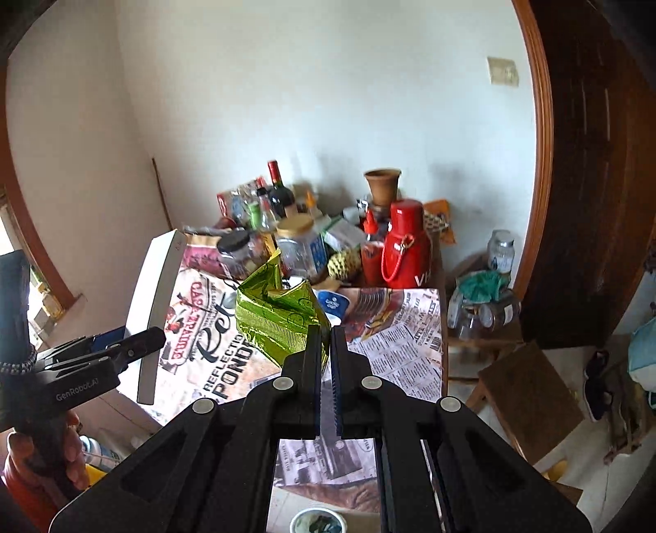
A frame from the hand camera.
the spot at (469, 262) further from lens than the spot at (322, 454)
Yes.
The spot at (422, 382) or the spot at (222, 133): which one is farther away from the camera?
The spot at (222, 133).
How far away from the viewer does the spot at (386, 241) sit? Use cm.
49.5 centimetres.
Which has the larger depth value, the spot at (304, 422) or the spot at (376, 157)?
The spot at (376, 157).
